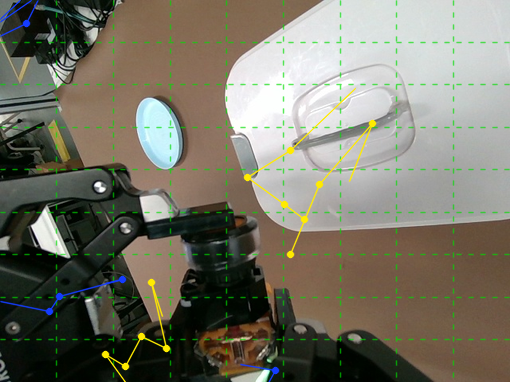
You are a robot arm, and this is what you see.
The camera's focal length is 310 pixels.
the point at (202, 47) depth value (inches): 24.5
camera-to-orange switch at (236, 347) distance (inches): 5.2
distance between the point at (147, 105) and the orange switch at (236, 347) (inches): 30.7
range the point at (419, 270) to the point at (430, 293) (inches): 1.6
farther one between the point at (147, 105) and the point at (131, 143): point at (131, 143)
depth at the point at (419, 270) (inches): 19.0
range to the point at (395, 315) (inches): 21.2
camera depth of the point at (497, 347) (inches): 17.6
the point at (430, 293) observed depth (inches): 19.1
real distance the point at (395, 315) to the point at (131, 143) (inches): 32.7
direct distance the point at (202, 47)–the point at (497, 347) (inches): 28.3
